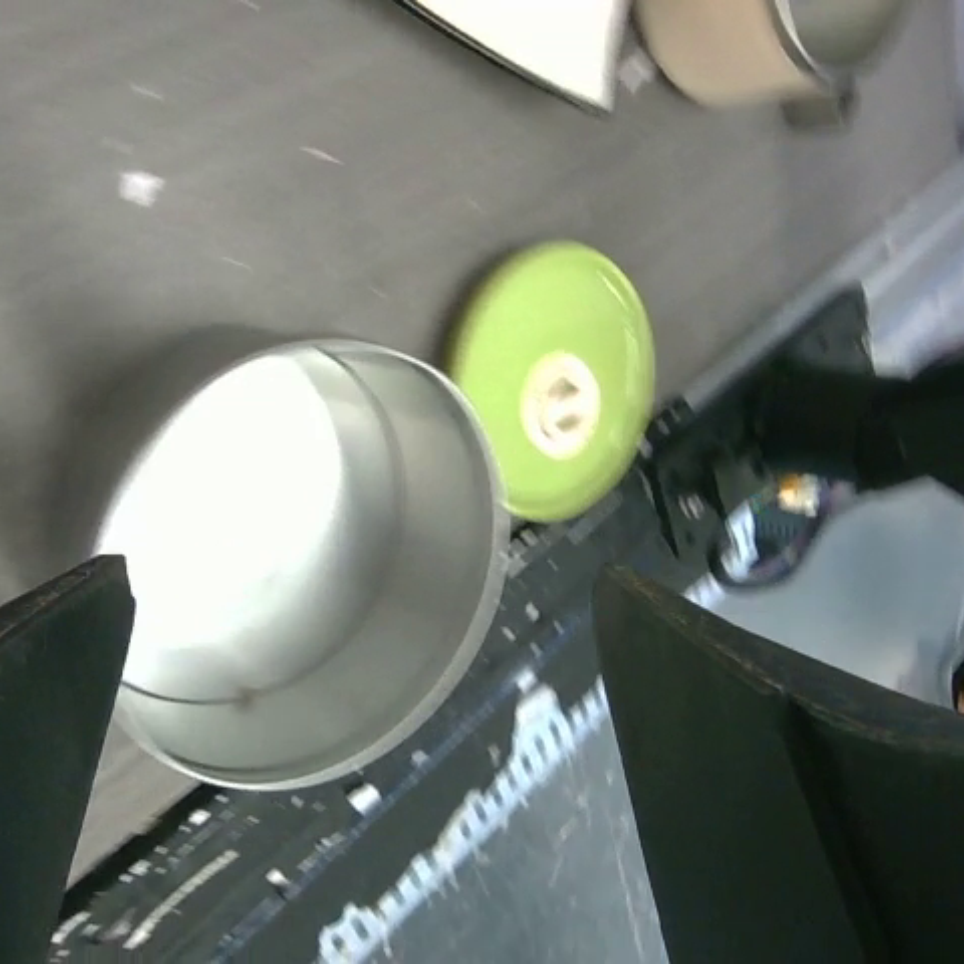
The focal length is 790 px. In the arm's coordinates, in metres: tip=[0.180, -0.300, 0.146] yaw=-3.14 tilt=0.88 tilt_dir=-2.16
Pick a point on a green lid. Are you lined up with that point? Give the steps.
Green lid: pixel (553, 340)
Where the gripper would land, going straight down: (145, 474)
Offset right in the image: about 0.171 m
Offset up in the image: about 0.044 m
Image right, in the arm's axes = (cos(yaw), sin(yaw)) = (cos(-3.14), sin(-3.14)) = (-1.000, -0.002)
Image up, in the arm's axes = (-sin(yaw), cos(yaw)) = (0.002, -1.000)
Move = offset right * image right + offset up * image up = 0.171 * (-1.000, -0.002) + 0.044 * (0.002, -1.000) = (-0.171, -0.044) m
Target = tip + move = (0.180, -0.300) + (-0.171, -0.044) = (0.009, -0.344) m
Length of the move = sqrt((-0.171)^2 + (-0.044)^2) = 0.177 m
Lined up (within 0.02 m)? 0.177 >= 0.02, so no
